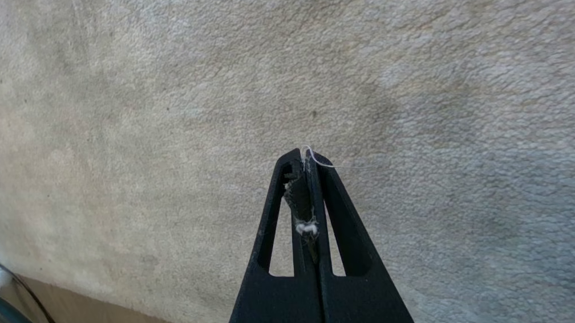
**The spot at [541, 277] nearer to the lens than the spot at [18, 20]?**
yes

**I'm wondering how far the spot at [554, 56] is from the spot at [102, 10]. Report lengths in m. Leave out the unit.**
0.377

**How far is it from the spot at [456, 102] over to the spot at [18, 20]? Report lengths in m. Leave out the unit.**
0.494

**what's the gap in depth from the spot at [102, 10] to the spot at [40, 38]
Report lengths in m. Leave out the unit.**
0.067

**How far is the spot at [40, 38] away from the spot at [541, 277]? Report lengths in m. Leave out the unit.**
0.546

